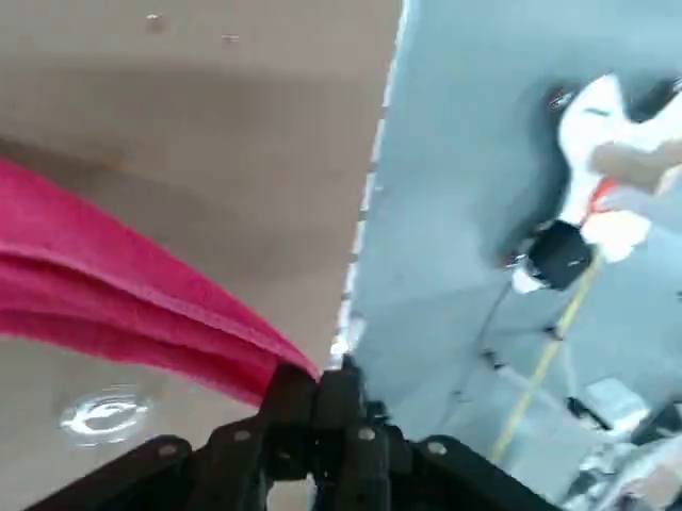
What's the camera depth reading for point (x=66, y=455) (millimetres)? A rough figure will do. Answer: roughly 311 millimetres
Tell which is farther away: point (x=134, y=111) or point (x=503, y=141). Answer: point (x=503, y=141)
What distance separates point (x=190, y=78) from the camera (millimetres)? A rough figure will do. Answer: roughly 220 millimetres
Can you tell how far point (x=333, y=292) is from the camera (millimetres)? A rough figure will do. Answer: roughly 347 millimetres
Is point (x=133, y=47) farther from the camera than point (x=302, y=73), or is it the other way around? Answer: point (x=302, y=73)
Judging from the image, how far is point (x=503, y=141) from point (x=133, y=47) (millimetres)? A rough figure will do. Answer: roughly 455 millimetres
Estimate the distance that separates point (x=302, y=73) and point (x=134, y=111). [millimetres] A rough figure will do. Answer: roughly 96 millimetres
